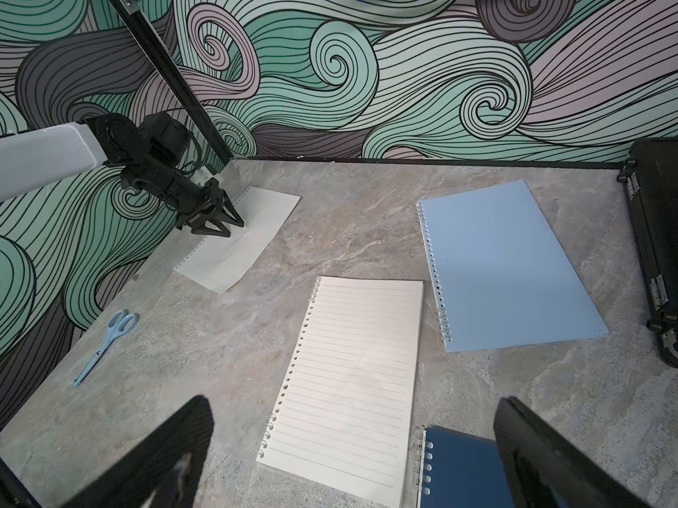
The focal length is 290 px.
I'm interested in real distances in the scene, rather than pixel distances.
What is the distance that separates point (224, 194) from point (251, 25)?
31.8 cm

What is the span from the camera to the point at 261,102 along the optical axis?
27.56 inches

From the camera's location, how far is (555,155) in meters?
0.520

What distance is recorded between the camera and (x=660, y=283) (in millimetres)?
306

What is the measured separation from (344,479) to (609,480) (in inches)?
12.92

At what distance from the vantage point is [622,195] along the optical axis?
16.68 inches

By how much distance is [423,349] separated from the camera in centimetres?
38.0

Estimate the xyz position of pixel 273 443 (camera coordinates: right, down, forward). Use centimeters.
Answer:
(-8.2, 22.3, 36.7)

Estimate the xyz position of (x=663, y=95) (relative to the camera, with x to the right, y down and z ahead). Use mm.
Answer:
(475, -217, 398)

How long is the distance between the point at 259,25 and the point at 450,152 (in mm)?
457

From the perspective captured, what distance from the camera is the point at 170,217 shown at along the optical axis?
0.782 meters

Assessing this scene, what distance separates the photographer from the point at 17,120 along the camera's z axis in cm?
52.6

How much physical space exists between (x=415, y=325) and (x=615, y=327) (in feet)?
0.757

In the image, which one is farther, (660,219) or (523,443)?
(660,219)

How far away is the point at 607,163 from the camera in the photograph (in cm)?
48.4

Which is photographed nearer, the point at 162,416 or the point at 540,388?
the point at 540,388

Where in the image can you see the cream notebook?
(354, 352)

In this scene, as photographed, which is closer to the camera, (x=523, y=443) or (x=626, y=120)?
(x=523, y=443)
